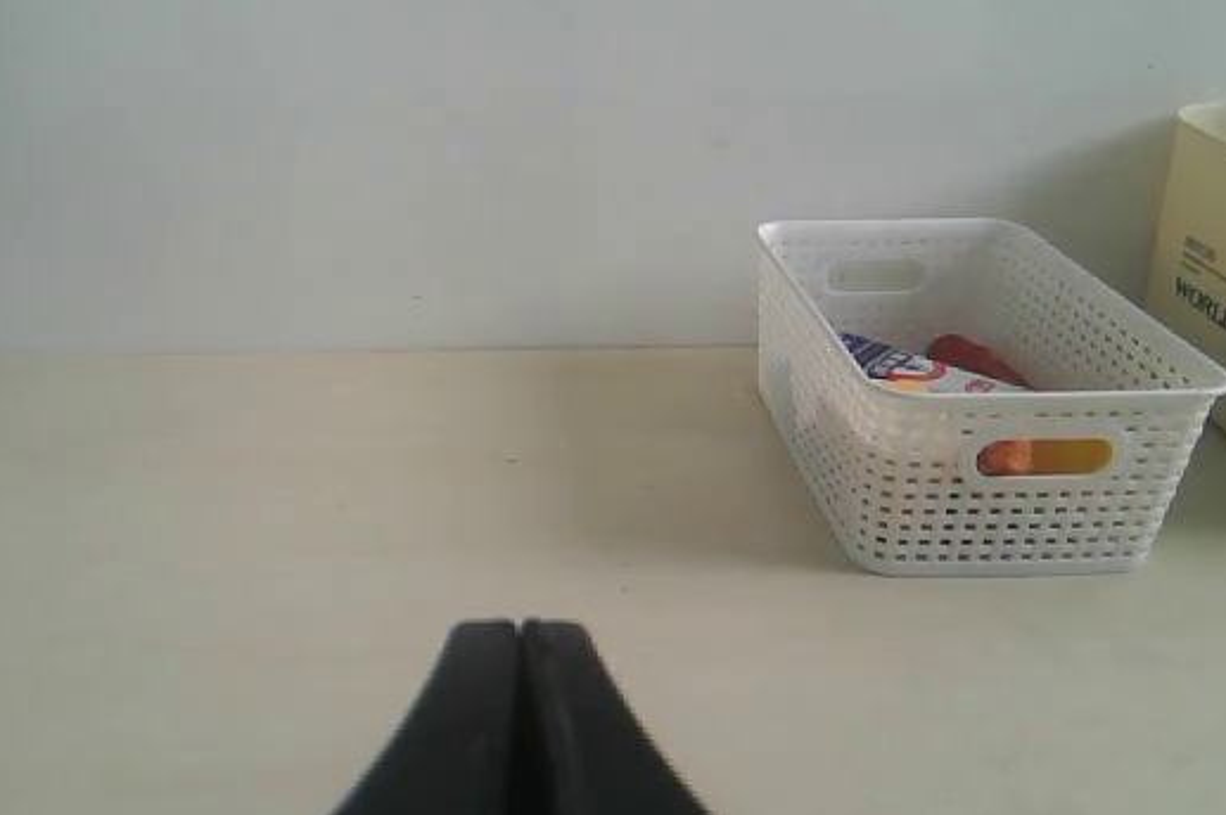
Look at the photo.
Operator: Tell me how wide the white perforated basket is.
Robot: roughly 0.205 m
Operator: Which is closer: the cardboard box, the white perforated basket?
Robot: the white perforated basket
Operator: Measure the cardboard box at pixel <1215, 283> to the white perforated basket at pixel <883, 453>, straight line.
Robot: roughly 0.255 m
